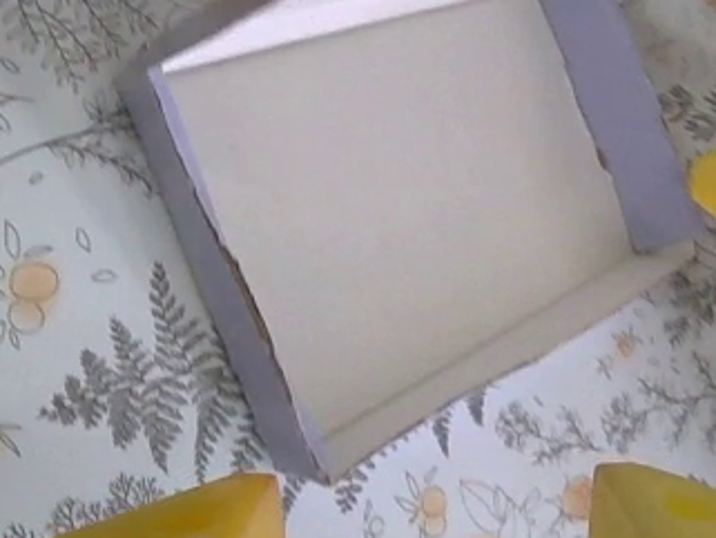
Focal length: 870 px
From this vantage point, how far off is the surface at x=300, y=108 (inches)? I'd estimate 12.0 inches.
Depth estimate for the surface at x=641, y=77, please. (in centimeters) 36.9 centimeters or so.
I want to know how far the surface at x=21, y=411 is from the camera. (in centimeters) Around 24.9 centimeters.
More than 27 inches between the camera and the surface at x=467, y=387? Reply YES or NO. NO
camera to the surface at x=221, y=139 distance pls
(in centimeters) Maybe 28.8 centimeters.
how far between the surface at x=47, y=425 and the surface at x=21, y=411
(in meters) About 0.008 meters, straight-line.
